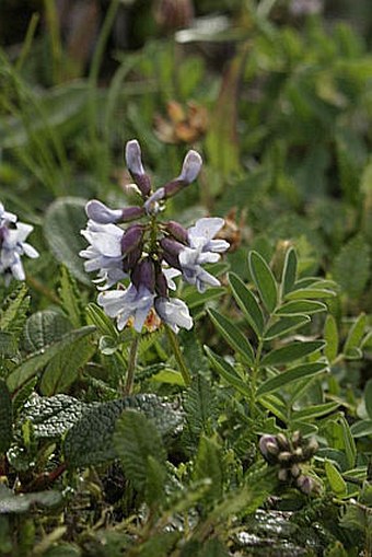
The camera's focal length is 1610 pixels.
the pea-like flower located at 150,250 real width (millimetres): 26
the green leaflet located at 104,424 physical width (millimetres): 11
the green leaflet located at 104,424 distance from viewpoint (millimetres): 309
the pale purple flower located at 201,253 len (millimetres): 14
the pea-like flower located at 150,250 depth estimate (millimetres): 313
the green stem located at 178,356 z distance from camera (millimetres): 329
